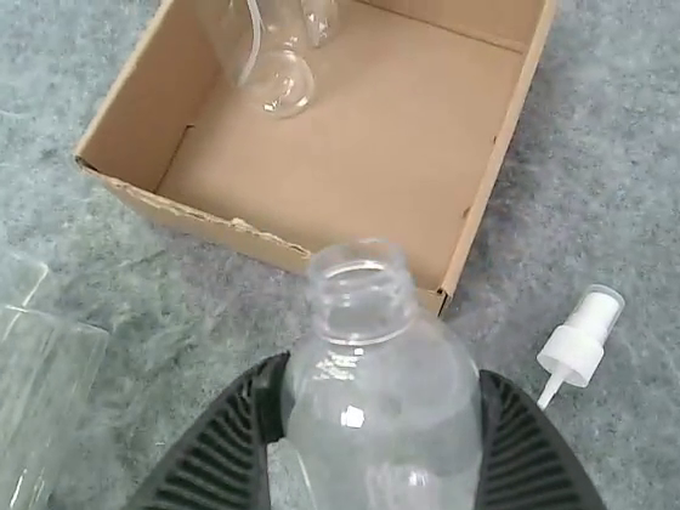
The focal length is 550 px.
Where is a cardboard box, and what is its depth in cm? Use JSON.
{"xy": [366, 159], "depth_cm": 28.4}
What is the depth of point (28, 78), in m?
0.298
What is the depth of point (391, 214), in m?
0.275
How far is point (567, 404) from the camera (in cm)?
25.0
